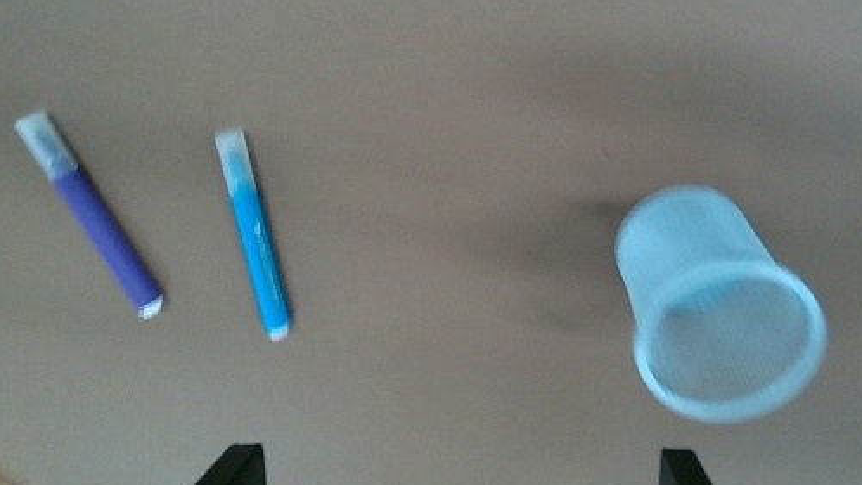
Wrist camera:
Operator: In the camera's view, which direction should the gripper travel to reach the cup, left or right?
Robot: Right.
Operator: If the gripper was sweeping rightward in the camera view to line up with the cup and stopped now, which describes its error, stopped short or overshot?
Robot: Stopped short.
